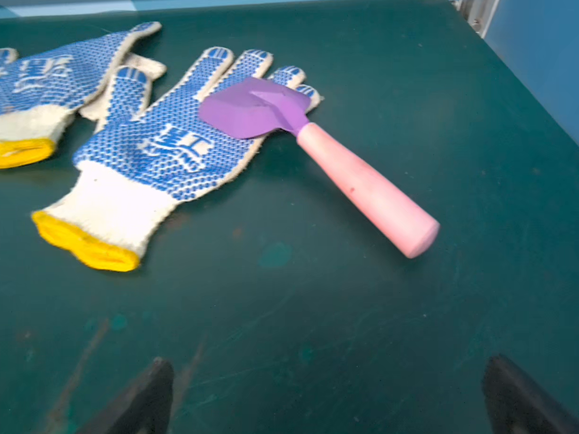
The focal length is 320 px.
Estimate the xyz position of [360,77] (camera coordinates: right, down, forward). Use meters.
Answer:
(0.066, -0.120, 0.278)

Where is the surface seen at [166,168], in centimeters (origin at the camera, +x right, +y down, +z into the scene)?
(-7.8, -3.1, 21.4)

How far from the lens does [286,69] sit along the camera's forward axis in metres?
0.278

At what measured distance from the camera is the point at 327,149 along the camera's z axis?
0.189 metres

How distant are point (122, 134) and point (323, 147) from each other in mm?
143

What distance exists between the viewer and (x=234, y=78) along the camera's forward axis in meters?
0.270

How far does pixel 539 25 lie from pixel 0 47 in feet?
1.674

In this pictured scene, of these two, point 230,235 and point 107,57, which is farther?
point 107,57

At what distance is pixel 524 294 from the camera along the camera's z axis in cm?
16.4

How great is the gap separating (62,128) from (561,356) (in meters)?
0.337

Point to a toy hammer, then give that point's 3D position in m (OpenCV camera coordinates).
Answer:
(354, 179), at (0.039, -0.021, 0.180)

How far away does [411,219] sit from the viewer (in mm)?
165

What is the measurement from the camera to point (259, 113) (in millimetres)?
221

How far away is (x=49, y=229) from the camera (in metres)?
0.193

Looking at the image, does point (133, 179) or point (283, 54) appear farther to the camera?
point (283, 54)

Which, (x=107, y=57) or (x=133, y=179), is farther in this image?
(x=107, y=57)

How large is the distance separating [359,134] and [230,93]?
4.04 inches

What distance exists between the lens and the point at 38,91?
260 mm
